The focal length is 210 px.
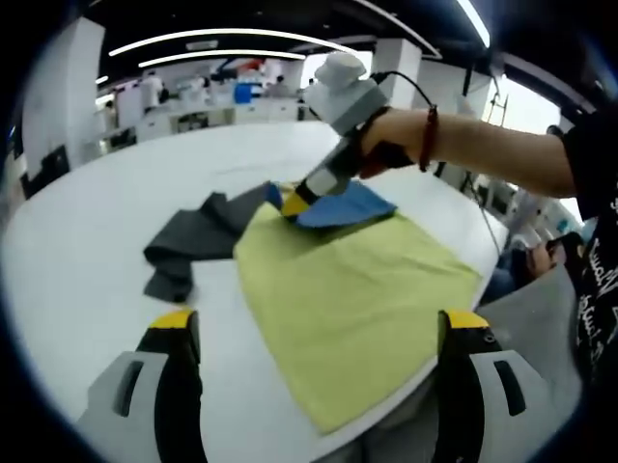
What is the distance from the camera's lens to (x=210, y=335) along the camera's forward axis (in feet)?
0.60

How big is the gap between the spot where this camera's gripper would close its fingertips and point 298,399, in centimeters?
11.3

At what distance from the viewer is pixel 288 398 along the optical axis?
144mm

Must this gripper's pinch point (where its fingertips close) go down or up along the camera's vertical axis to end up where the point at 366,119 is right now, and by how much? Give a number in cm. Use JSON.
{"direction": "up", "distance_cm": 15.7}

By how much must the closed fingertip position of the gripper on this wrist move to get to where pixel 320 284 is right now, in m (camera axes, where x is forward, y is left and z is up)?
(0.136, -0.007, -0.020)

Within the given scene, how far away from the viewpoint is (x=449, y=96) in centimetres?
284.8

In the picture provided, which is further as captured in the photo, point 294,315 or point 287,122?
point 287,122

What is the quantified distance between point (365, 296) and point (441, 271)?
6.16 inches

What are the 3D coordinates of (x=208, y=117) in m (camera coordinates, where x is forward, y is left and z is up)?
(3.479, 2.334, 2.416)

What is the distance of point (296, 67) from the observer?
4869 millimetres

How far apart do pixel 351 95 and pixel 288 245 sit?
0.733 ft

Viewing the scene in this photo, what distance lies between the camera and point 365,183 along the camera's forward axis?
1.719 ft

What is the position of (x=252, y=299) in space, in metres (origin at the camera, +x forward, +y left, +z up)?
(0.229, 0.077, -0.084)

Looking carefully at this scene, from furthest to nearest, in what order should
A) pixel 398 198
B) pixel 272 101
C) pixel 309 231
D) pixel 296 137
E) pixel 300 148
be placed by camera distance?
pixel 272 101 > pixel 296 137 > pixel 300 148 > pixel 398 198 > pixel 309 231

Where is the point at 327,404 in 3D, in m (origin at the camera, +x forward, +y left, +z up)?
(0.142, -0.010, -0.166)

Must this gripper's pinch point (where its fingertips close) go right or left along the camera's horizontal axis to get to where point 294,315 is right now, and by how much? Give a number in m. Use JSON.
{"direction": "left", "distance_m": 0.024}

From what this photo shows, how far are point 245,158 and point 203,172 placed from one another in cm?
13.7

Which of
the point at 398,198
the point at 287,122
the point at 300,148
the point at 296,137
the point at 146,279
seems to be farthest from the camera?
the point at 287,122

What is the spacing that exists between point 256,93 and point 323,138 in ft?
16.71

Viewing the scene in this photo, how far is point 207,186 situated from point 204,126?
4409 millimetres

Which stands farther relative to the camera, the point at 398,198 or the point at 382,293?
the point at 398,198

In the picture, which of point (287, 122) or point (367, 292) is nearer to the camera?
point (367, 292)

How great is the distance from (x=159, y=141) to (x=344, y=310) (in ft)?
3.39

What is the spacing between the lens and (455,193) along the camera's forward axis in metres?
0.59

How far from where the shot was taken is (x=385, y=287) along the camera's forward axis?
0.27 meters

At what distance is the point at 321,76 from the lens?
0.494 ft

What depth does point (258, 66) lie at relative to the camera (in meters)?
4.43
